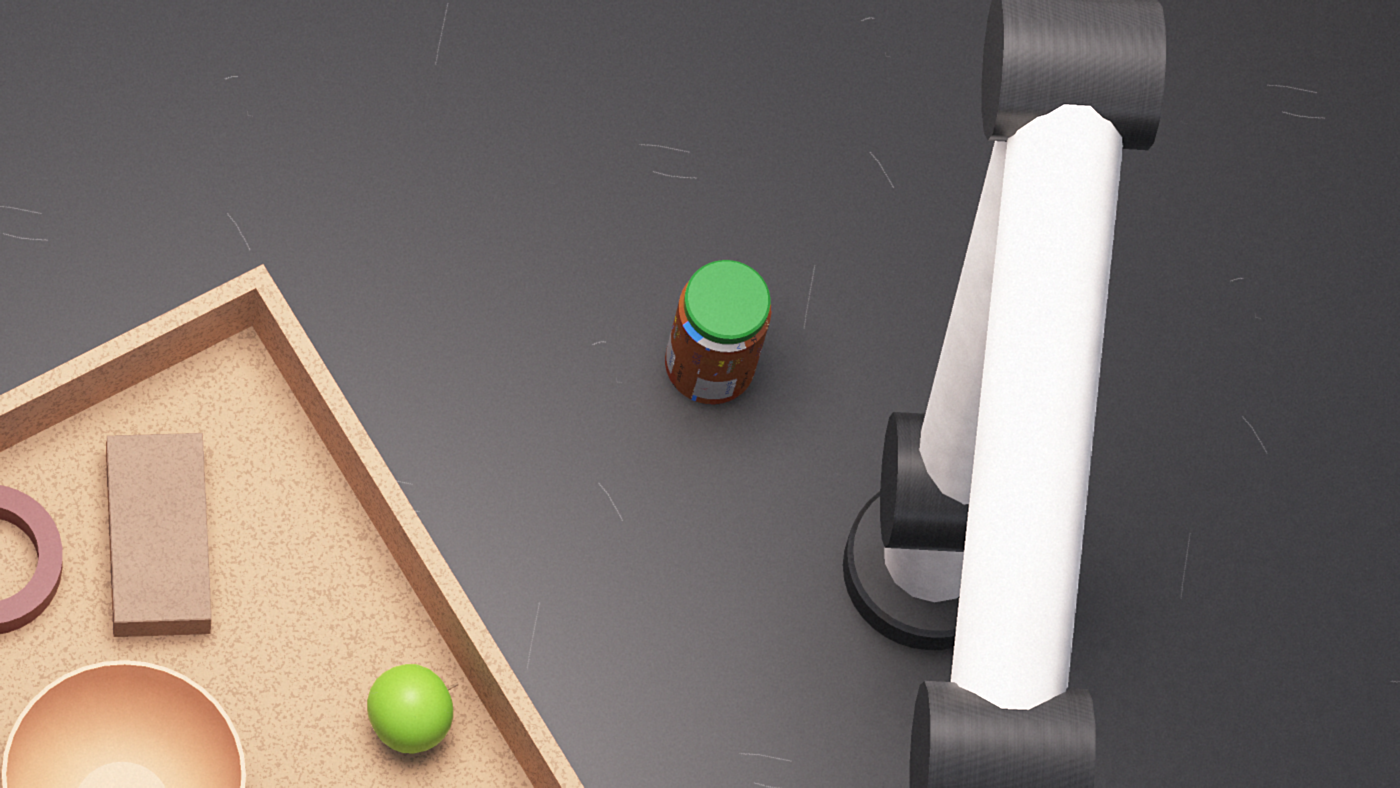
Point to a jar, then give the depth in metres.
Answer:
[718, 332], 4.520 metres

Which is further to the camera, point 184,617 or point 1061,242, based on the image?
point 184,617

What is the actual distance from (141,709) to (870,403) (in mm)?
613

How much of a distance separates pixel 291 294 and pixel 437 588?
0.955 feet

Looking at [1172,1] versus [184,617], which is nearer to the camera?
[184,617]

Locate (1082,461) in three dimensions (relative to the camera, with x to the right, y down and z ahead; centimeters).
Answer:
(24.8, 4.4, 395.9)

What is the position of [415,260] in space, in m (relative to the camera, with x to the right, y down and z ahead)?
(-0.217, -0.102, 4.656)

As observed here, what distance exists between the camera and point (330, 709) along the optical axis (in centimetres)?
450.5

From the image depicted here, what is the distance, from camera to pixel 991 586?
3933 millimetres

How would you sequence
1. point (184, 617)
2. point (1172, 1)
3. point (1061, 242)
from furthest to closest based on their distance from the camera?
1. point (1172, 1)
2. point (184, 617)
3. point (1061, 242)

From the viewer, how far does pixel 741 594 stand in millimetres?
4579

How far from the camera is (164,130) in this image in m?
4.675

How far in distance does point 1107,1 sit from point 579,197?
2.570ft

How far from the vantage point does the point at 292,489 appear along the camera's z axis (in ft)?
14.991

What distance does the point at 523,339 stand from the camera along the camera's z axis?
4640 mm

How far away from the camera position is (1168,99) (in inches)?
188.13

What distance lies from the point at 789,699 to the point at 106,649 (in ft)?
1.668

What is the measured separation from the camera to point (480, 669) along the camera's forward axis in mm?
4478
